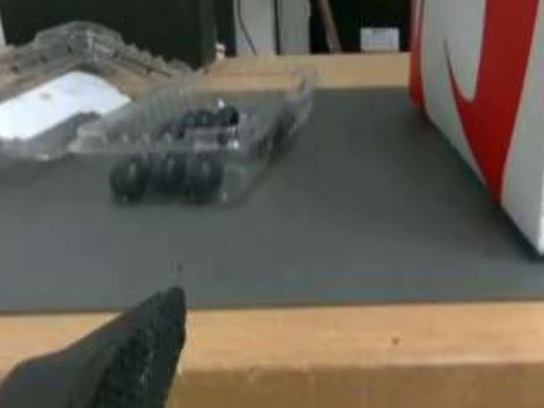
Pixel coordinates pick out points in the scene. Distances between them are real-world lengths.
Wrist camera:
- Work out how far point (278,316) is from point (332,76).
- approximately 18.7 in
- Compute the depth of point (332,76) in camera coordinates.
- approximately 26.7 in
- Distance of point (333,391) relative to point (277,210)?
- approximately 5.3 in
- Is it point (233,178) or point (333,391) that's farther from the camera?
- point (233,178)
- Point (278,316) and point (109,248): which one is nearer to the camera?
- point (278,316)
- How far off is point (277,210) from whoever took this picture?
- approximately 12.8 in
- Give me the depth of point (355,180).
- approximately 14.1 in
